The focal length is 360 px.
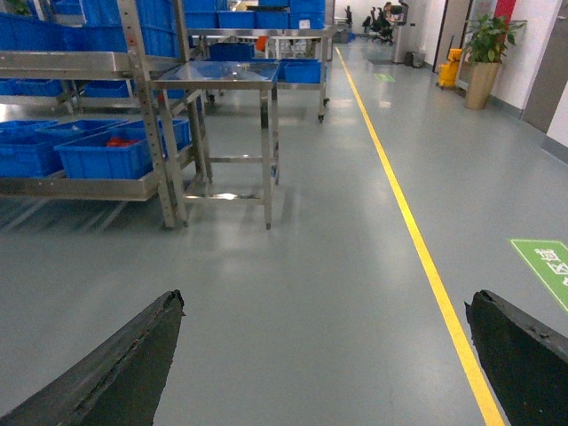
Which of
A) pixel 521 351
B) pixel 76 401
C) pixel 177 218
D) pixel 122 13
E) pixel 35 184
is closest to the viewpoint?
pixel 76 401

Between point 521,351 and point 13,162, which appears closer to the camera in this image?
point 521,351

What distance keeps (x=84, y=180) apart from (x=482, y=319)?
6.121ft

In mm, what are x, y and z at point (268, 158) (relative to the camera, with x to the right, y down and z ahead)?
(-107, -304, 1725)

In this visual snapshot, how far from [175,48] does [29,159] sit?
993mm

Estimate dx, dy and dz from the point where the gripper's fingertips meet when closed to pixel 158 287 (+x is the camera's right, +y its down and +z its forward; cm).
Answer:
(-58.6, 26.6, 145.5)

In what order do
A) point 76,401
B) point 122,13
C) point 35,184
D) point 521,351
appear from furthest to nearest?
1. point 35,184
2. point 122,13
3. point 521,351
4. point 76,401

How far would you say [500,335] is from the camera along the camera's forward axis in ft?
0.285

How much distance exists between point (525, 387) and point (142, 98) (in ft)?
5.668

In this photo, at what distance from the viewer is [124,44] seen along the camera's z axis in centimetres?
178.5

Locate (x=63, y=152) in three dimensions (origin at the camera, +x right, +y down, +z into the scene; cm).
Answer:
(-103.4, -31.5, 161.5)

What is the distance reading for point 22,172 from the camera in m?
1.710

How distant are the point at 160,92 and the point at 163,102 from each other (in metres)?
0.044

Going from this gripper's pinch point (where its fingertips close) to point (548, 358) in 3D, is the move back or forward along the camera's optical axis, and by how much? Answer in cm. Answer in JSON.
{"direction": "back", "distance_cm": 2.6}

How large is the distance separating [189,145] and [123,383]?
2.485 m

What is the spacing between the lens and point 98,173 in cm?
164.9

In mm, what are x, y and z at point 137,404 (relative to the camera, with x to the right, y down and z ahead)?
(-33, 39, 76)

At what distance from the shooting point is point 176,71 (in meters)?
1.788

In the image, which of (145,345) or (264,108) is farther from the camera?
(264,108)

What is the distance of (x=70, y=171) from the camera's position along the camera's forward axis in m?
1.657

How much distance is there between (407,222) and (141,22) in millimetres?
1721

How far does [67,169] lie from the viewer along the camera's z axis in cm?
165.1

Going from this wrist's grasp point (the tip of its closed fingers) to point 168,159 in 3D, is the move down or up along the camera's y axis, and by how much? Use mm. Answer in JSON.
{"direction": "up", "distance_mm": 336}

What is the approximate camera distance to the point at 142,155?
5.655 ft

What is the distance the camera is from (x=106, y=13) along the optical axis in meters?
1.753

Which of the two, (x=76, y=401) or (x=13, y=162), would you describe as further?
(x=13, y=162)

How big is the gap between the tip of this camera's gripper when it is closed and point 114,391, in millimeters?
55
